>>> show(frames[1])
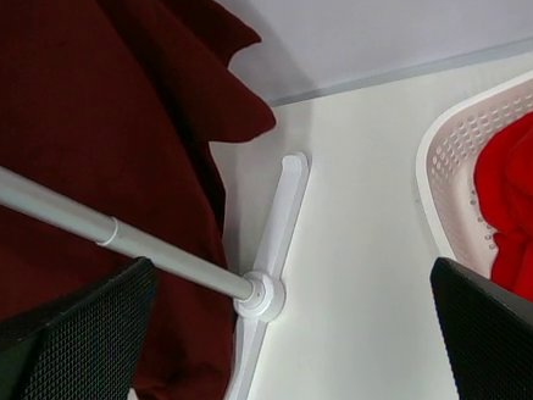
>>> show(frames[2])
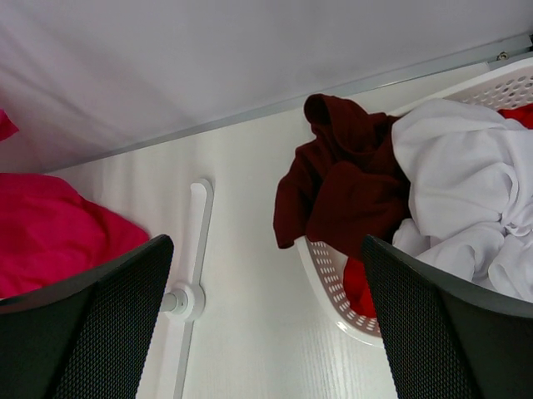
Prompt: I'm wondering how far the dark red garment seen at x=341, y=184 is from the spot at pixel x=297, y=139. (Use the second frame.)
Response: 20.4 centimetres.

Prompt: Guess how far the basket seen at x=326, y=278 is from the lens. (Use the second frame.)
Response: 37.7 centimetres.

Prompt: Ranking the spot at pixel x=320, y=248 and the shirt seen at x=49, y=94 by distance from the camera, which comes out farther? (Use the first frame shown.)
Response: The spot at pixel x=320, y=248.

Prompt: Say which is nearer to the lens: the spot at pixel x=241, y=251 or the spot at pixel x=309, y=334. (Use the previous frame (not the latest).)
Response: The spot at pixel x=309, y=334.

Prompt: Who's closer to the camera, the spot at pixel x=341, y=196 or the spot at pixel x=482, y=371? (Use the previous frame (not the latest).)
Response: The spot at pixel x=482, y=371.

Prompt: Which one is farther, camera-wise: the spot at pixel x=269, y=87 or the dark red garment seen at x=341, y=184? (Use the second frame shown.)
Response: The spot at pixel x=269, y=87.

